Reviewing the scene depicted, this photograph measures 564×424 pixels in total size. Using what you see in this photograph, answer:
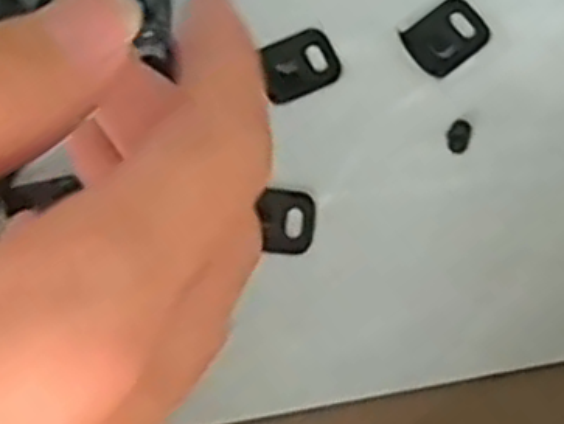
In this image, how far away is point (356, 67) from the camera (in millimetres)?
455

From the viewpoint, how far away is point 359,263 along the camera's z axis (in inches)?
17.39

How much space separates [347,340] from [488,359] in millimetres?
64

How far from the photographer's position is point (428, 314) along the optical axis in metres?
0.437

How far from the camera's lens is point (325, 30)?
0.458 metres

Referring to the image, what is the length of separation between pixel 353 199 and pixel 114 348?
1.068 feet

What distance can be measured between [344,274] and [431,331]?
47mm

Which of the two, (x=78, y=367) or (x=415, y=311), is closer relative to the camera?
(x=78, y=367)

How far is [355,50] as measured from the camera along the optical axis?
17.98 inches

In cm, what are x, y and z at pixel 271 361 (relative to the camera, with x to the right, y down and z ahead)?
(-0.5, 6.7, 43.8)

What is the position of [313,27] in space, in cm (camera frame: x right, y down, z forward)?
(1.5, -8.8, 45.8)

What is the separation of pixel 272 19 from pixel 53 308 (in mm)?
355

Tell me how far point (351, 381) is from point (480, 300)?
6.9cm

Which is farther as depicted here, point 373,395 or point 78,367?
point 373,395

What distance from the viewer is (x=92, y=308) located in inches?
4.75

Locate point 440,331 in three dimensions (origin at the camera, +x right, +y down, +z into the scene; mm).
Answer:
(71, 54, 435)

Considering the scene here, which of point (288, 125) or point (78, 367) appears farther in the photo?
point (288, 125)

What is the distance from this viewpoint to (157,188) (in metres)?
0.132

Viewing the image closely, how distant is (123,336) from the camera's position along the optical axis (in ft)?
0.407

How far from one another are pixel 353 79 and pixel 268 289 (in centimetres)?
10.6

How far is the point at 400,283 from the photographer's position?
440 mm
